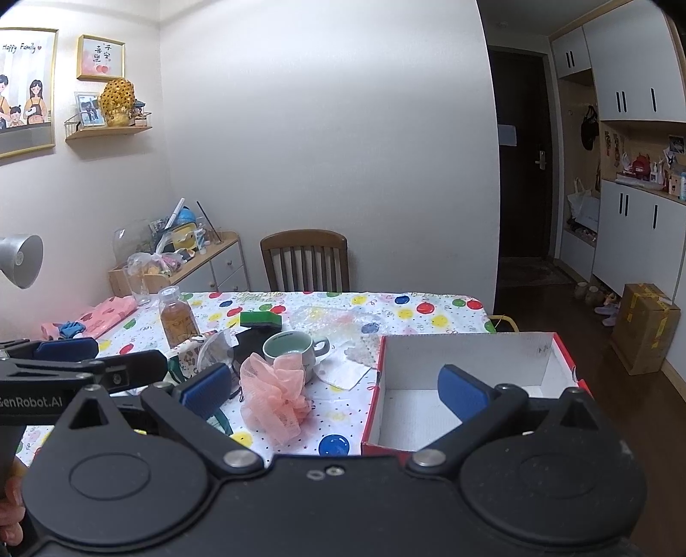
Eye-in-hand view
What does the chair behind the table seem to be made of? It seems to be made of wood.
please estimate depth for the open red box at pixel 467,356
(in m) The range from the camera to the open red box at pixel 467,356 is 0.443 meters.
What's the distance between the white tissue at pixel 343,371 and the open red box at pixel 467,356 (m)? Between the white tissue at pixel 343,371 and the open red box at pixel 467,356, the distance is 0.219 meters.
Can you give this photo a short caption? Robot gripper facing a cluttered table at home
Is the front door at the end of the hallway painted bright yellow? No, it's dark brown.
